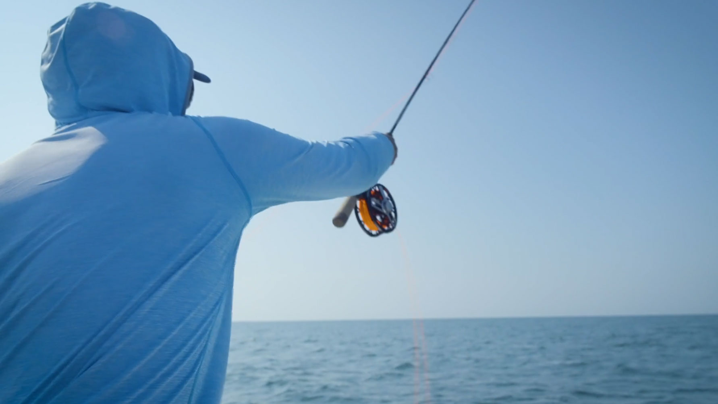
> How wide must the gripper open to fit around the fly reel (feet)?
~0.3 feet
> Depth reading at the fly reel (feet)?
~4.6 feet
